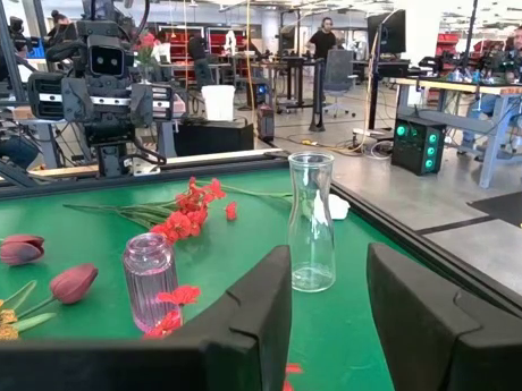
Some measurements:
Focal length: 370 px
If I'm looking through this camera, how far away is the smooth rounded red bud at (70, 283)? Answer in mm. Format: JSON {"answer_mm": 362}
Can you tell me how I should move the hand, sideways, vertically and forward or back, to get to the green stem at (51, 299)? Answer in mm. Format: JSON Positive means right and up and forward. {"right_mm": -250, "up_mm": -167, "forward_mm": 214}
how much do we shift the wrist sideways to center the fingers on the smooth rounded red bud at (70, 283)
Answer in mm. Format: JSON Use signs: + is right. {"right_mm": -225}
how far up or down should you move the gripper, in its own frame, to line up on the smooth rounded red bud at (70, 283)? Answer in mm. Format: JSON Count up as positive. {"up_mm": -148}
